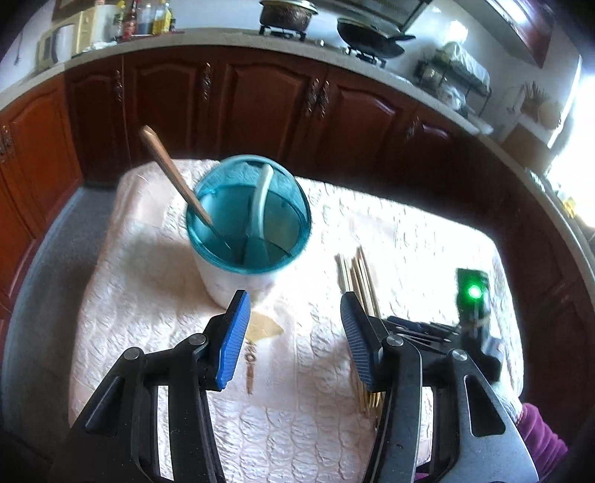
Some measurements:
Prompt: What is the distance between the camera and the surface at column 421, row 201 (cm)? No need to be exact. Digits only.
Response: 109

Prompt: Which one is less deep in the scene, the surface at column 339, row 399 or the surface at column 358, row 356?
Response: surface at column 358, row 356

Prompt: Say whether the surface at column 160, row 201 sits closer to the lens than the surface at column 219, row 368 does. Yes or no?
Response: no

Prompt: So how far away from us is the surface at column 217, row 368 in this picture (cm)? No need to be exact. Digits only.
Response: 7

Prompt: Say the depth of the surface at column 366, row 94. Give it in cm. No need to be exact. Digits only.
Response: 70

Prompt: What is the Euclidean distance between the surface at column 421, row 201 and the surface at column 339, row 399 (cm)? No need to be exact. Digits only.
Response: 115

